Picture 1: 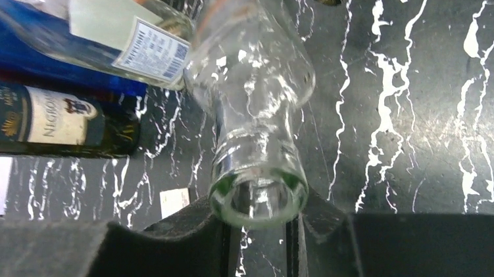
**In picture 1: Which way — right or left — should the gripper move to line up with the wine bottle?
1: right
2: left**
2

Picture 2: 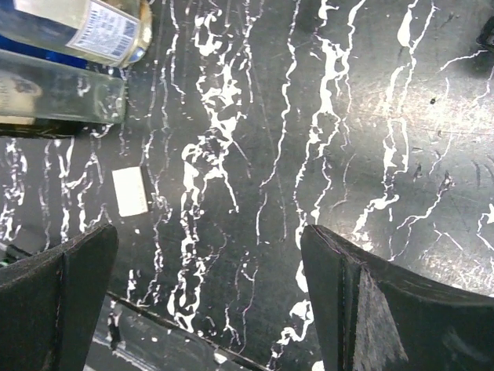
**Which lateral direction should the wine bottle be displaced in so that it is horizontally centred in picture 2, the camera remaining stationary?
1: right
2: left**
1

